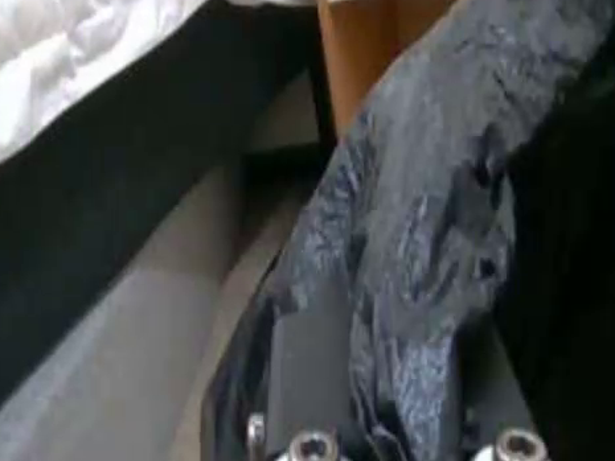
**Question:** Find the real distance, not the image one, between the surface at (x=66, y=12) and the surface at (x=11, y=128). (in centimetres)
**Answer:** 7.9cm.

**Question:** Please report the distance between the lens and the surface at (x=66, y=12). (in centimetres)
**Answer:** 43.0cm.

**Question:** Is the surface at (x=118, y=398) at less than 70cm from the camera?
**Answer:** Yes.

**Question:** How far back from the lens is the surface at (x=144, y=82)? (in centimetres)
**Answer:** 56.2cm.

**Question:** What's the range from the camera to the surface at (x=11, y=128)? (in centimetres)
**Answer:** 38.3cm.

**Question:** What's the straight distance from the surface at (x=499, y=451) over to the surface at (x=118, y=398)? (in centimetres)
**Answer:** 46.6cm.

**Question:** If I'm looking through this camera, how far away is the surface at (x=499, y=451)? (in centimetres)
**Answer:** 9.1cm.

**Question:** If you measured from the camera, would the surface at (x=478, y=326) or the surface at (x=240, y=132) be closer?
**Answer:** The surface at (x=478, y=326).

